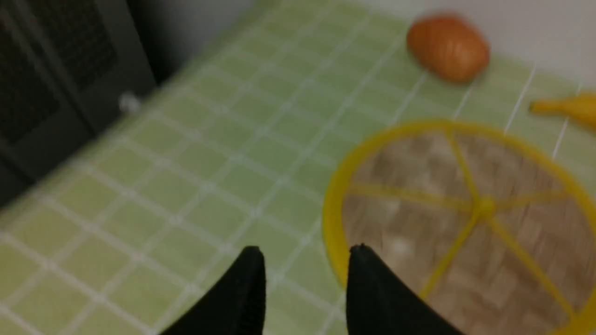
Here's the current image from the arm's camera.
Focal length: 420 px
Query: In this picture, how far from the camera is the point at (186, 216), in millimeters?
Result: roughly 360 millimeters
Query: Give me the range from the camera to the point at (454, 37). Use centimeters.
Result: roughly 43.4 centimeters
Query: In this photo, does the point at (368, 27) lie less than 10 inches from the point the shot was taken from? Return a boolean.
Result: false
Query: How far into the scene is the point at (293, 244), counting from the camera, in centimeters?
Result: roughly 35.1 centimeters
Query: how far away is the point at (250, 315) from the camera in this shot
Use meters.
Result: roughly 0.089 meters
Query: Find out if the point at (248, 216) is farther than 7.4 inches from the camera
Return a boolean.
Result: true
